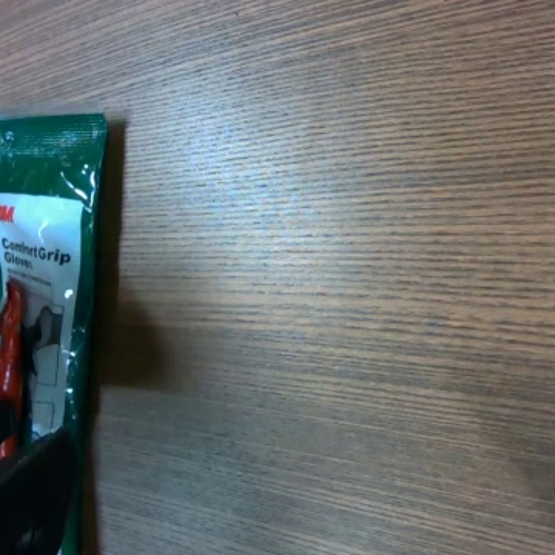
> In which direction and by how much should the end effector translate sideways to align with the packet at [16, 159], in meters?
0.146 meters left.
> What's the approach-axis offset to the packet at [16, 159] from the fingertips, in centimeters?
Around 16.7 centimeters.
